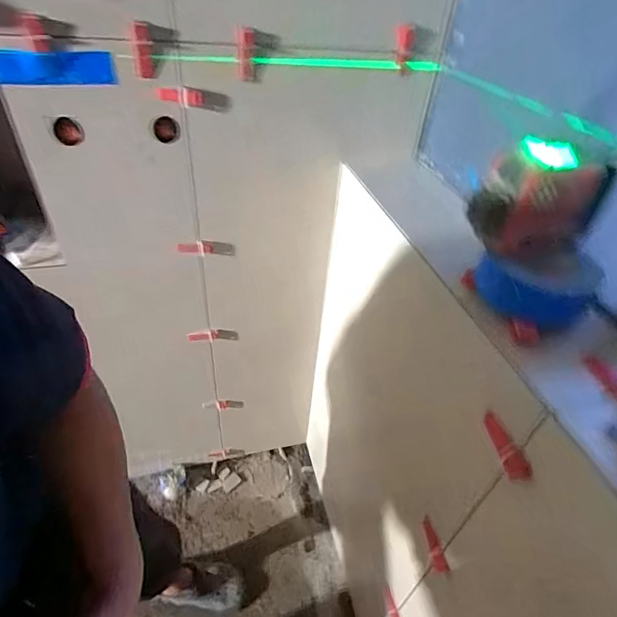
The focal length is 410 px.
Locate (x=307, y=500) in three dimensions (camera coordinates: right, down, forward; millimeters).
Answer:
(-3, 616, 1324)

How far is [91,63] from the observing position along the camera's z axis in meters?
0.601

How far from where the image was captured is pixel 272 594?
1.155 metres

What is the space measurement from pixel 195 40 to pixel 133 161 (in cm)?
22.1

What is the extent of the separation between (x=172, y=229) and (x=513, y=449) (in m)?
0.703

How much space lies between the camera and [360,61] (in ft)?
2.282

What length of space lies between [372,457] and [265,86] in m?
1.106

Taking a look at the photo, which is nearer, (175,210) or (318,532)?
(175,210)

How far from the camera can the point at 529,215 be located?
1.429 ft

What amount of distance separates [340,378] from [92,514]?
1.058 m

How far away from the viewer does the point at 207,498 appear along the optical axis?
131.5cm

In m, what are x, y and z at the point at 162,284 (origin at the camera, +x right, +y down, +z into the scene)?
(-0.321, -0.053, 0.909)

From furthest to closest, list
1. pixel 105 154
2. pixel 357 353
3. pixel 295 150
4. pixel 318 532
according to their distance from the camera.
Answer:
pixel 357 353 > pixel 318 532 > pixel 295 150 > pixel 105 154

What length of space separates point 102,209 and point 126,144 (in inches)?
5.65

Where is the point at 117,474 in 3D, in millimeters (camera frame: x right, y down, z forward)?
(-211, 183, 456)

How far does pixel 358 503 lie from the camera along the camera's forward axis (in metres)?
1.276

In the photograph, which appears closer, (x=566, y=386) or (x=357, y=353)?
(x=566, y=386)

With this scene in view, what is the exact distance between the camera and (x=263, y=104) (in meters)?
0.707

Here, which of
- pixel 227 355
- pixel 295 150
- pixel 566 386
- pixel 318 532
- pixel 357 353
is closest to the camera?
pixel 566 386

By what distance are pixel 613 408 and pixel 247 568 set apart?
1.157 meters

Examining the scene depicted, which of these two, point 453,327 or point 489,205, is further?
point 453,327

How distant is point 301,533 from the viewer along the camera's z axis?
4.142 feet

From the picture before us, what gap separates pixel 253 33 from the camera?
64.4cm
